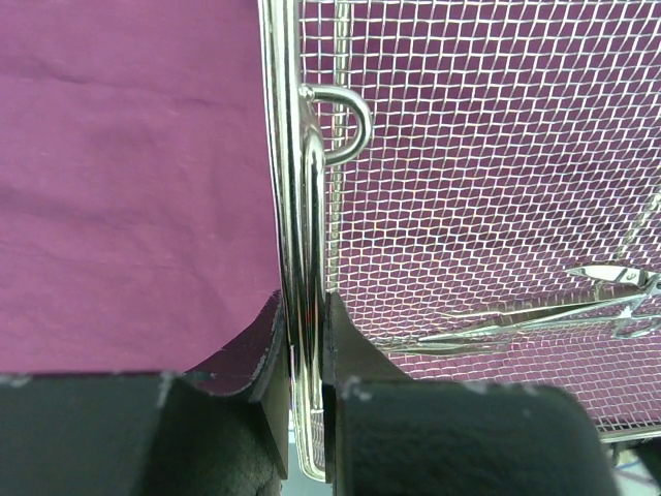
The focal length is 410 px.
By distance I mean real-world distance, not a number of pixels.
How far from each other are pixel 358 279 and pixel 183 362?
208 millimetres

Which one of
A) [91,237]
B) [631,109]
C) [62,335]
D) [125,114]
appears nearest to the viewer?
[631,109]

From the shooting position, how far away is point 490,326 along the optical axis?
0.906ft

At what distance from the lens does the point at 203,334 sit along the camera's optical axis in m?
0.336

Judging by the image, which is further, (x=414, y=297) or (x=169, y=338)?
(x=169, y=338)

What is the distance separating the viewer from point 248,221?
0.886ft

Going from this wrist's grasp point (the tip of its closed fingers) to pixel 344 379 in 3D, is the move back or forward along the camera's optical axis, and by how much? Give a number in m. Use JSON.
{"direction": "back", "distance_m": 0.077}

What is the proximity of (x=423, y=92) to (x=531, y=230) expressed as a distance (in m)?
0.111

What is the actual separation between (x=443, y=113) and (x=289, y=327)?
13.0 cm

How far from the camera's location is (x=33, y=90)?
20.9 centimetres

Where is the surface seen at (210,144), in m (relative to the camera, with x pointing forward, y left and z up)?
(0.235, 0.069, 0.063)

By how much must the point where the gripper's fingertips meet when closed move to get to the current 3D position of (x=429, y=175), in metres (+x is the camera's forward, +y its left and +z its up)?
(0.058, -0.056, 0.057)

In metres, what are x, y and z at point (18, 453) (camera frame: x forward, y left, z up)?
(0.029, 0.023, -0.015)

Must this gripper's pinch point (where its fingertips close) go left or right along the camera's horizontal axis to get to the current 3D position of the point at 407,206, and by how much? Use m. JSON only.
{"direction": "right", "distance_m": 0.047}

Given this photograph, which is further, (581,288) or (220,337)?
(220,337)

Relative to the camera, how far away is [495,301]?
0.265m

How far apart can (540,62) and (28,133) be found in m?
0.264

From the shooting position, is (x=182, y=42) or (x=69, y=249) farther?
(x=69, y=249)

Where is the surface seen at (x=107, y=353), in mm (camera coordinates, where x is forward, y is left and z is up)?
(342, 187, -86)

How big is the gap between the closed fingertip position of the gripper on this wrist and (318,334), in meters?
0.016

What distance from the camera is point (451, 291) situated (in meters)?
0.253

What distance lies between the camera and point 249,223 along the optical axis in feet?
0.888

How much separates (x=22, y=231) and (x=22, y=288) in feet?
0.179

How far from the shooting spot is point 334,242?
0.701 feet

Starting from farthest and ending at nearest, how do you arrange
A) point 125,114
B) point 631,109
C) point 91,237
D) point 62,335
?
point 62,335 → point 91,237 → point 125,114 → point 631,109

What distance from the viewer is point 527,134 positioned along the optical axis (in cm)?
20.0

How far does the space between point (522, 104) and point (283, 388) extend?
0.171m
